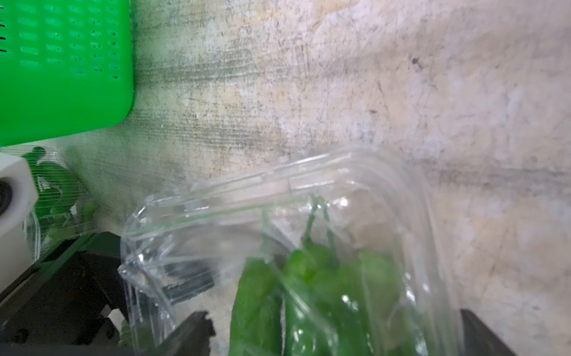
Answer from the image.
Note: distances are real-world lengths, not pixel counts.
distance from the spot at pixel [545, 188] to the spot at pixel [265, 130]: 13.3 centimetres
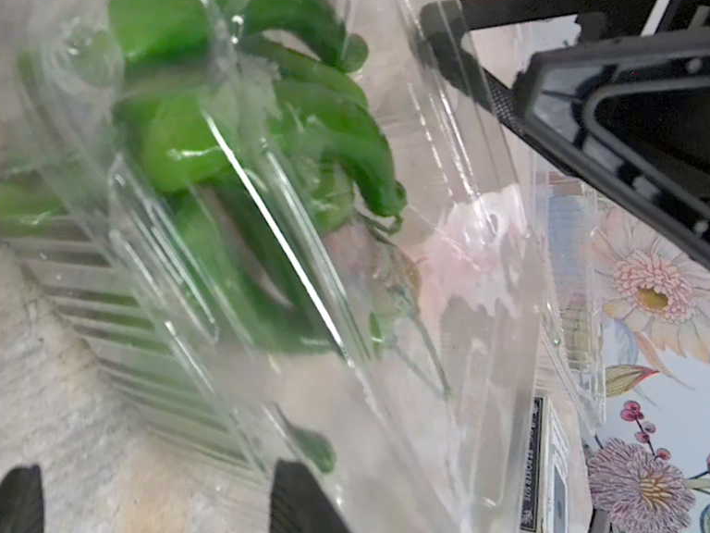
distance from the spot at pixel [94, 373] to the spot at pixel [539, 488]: 36.0 centimetres
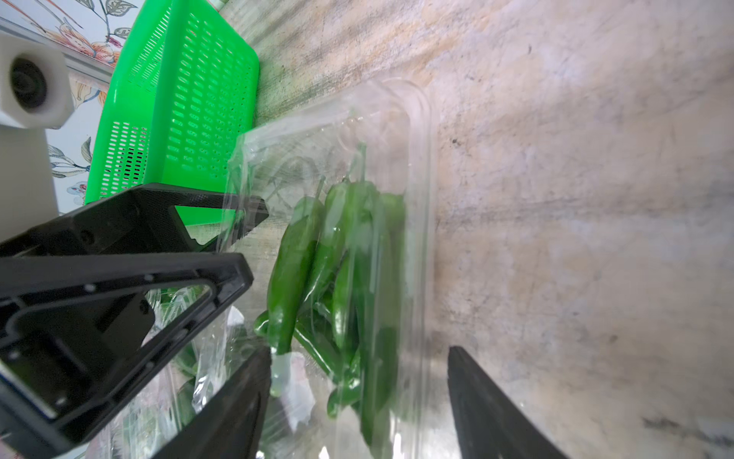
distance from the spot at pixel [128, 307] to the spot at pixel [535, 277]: 19.5 centimetres
